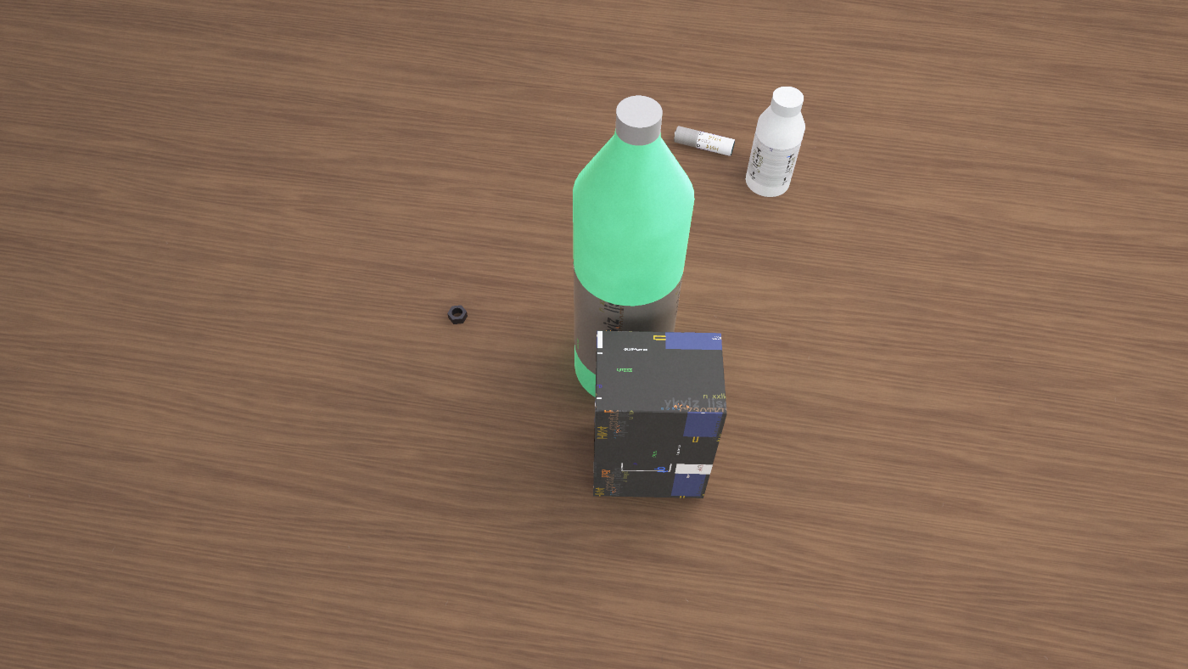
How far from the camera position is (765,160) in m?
0.92

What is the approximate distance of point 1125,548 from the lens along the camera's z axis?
2.459 feet

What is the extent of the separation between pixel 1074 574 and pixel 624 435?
395 millimetres

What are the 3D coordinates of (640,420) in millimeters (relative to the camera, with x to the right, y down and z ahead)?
(34, 63, 655)

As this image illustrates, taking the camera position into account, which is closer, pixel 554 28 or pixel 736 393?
pixel 736 393

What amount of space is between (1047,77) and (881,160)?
0.26 m

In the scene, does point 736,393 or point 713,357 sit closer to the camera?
point 713,357

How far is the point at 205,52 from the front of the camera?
1.08 metres

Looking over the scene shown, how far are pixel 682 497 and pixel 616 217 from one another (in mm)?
271

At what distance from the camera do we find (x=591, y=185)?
62.6 cm

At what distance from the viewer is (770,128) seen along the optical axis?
89.3 centimetres

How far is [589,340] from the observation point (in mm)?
754

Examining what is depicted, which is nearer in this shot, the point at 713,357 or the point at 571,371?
the point at 713,357

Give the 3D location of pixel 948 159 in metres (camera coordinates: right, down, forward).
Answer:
(0.392, -0.194, 0.996)

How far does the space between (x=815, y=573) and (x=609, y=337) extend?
10.32 inches

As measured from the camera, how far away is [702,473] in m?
0.73

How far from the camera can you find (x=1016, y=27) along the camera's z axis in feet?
3.69
